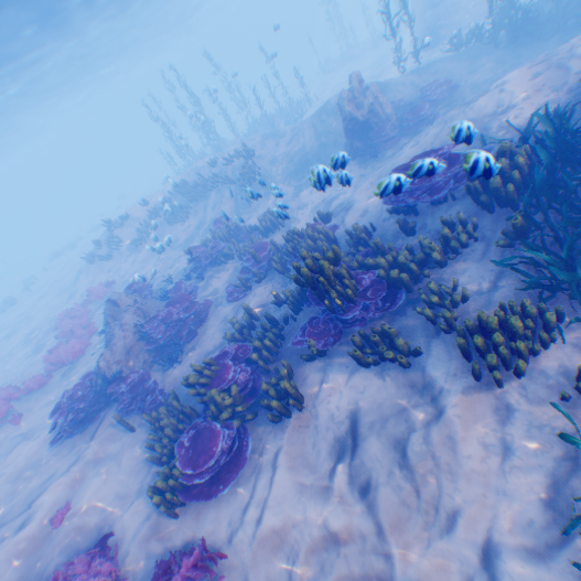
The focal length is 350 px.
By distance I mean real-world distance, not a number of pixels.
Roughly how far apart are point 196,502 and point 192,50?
94885 millimetres

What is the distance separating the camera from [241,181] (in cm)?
1925

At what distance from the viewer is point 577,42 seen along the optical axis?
945cm

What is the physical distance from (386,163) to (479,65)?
7.98 metres

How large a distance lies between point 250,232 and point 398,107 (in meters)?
8.52

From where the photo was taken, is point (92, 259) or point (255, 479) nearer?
point (255, 479)

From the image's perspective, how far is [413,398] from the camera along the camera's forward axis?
19.3ft

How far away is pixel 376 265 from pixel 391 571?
5.16 meters

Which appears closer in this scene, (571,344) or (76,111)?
(571,344)

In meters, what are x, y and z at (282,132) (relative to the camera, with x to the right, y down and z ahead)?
(-0.43, -8.78, 19.99)

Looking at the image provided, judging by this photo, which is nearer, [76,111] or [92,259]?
[92,259]

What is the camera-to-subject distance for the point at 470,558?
4.19 meters

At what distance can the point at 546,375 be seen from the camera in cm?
508

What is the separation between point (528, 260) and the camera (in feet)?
18.4

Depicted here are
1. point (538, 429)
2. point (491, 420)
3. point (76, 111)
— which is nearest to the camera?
point (538, 429)

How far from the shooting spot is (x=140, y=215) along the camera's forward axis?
22737mm

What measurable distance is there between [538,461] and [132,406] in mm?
9157

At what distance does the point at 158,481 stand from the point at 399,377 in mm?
4939

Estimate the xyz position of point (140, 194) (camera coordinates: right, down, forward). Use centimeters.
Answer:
(-1852, -1177, 4403)

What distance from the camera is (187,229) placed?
67.4 feet

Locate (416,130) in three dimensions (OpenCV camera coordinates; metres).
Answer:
(5.15, -6.52, 14.62)

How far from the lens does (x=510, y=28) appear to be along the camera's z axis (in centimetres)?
1493

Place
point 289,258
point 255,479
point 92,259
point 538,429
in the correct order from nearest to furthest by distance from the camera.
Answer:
point 538,429 < point 255,479 < point 289,258 < point 92,259
